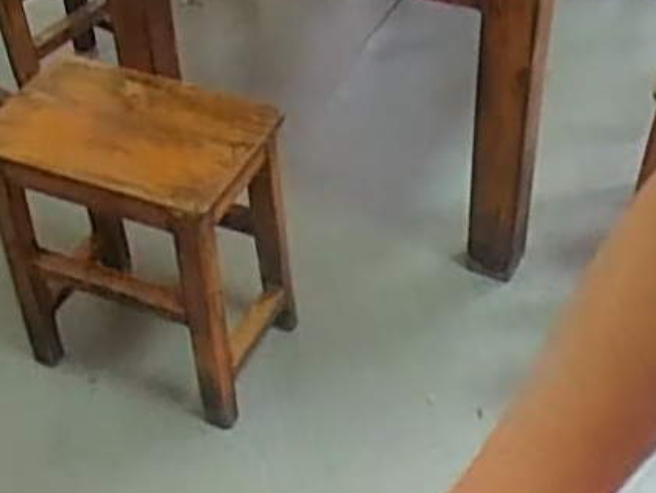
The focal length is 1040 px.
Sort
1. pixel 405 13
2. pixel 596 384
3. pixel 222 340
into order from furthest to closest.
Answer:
pixel 405 13 → pixel 222 340 → pixel 596 384

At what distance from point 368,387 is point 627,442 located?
1.331 m

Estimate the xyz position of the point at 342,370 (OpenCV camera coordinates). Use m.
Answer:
(0.023, 0.205, 1.733)

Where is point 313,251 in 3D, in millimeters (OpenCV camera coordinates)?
(-25, 9, 1809)

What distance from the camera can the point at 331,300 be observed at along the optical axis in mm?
1778

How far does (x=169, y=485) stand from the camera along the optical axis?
166.7cm

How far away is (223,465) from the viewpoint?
1.671 meters

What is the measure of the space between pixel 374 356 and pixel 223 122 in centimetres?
55.3

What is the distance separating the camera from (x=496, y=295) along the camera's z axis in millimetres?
1851

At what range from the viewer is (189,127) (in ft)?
4.554

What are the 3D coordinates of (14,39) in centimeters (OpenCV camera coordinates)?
(-61.8, -40.7, 202.6)

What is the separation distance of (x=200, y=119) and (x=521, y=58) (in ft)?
1.536

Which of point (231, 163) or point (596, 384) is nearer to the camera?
point (596, 384)

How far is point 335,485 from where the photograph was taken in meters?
1.665

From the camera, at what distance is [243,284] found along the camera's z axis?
1.688m

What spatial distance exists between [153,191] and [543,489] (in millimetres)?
990

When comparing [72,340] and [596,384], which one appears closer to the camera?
[596,384]

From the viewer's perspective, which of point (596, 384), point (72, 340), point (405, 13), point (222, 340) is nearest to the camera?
point (596, 384)

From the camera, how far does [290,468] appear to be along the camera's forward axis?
1.648 m

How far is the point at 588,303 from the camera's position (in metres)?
0.410

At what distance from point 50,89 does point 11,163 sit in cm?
15.8

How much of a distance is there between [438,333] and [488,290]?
128 mm
